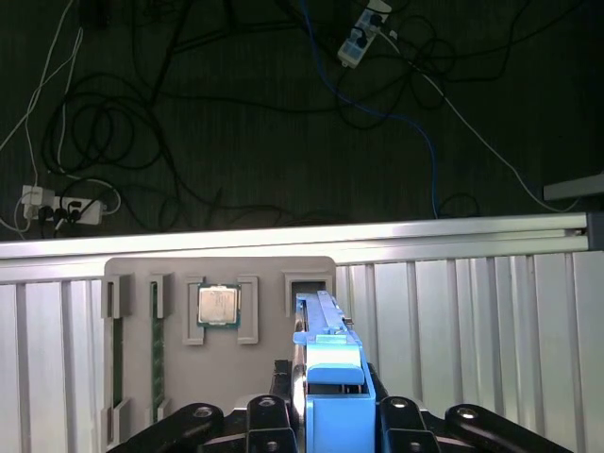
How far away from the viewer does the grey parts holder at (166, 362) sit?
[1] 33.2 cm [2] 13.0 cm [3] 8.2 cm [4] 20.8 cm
1
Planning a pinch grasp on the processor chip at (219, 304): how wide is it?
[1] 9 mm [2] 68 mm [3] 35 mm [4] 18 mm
3
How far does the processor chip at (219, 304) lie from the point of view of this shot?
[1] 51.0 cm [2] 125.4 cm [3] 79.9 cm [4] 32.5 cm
4
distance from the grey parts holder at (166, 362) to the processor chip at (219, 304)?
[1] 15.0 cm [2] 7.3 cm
2
